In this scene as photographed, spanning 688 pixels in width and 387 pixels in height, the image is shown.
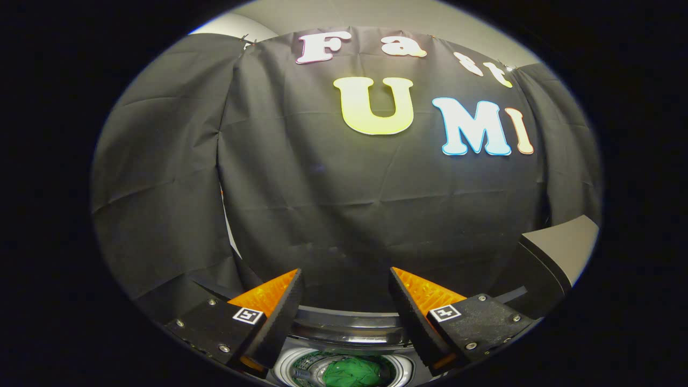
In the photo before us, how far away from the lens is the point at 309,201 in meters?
0.608

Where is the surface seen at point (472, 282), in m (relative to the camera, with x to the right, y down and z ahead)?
(0.665, 0.506, 0.663)

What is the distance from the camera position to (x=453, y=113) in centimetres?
55.0

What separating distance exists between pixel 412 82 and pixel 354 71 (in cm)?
25.4

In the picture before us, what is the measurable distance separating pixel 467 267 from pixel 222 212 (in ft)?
3.584

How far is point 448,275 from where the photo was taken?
2.206 feet

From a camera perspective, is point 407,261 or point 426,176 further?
point 407,261

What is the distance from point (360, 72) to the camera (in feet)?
1.820

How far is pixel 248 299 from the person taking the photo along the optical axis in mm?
84

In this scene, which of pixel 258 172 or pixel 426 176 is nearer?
pixel 258 172

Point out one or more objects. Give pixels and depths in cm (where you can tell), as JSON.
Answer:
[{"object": "green garment", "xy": [352, 373]}, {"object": "pale ceiling", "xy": [387, 13]}, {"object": "black cloth wall", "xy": [333, 203], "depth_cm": 61.3}, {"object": "machine", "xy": [344, 317]}]

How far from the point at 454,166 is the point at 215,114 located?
970mm

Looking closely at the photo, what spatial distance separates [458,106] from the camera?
1.753 feet

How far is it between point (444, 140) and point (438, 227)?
1.320 ft

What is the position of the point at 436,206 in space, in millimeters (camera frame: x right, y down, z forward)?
(341, 27, 623)

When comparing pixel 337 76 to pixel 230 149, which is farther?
pixel 337 76

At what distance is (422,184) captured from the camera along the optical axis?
0.614m

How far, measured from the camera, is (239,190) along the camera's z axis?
0.538m
